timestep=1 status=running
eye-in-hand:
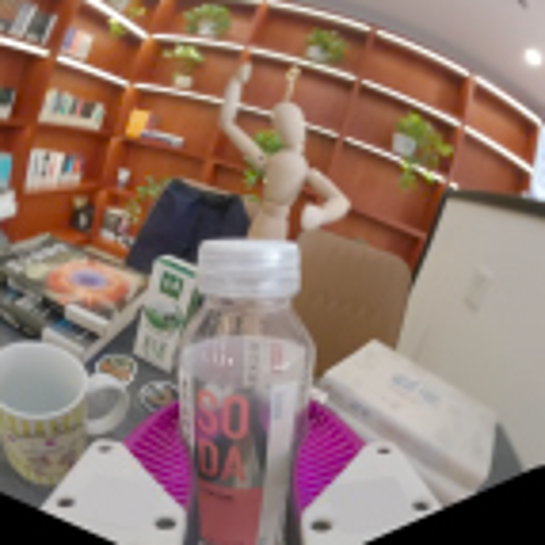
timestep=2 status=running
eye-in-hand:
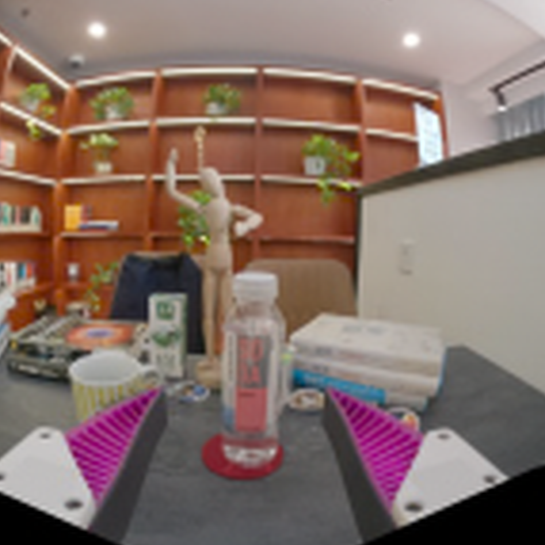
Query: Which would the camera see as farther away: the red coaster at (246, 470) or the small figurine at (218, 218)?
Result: The small figurine.
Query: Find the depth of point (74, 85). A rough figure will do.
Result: Around 2.05 meters.
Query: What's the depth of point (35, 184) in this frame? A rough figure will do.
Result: Around 2.10 meters.
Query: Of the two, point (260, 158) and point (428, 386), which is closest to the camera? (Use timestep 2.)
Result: Point (428, 386).
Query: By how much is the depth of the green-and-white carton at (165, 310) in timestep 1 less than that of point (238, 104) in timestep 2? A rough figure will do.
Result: 1.88 meters.
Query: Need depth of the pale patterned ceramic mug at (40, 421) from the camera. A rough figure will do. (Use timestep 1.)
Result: Around 0.15 meters.
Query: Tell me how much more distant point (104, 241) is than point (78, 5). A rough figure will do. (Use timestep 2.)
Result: Around 1.19 meters.
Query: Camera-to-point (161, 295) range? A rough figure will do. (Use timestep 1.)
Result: Around 0.35 meters.
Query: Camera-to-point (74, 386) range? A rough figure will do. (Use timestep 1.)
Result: Around 0.21 meters.
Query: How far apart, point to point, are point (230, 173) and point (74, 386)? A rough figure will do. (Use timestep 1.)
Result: Around 2.25 meters.
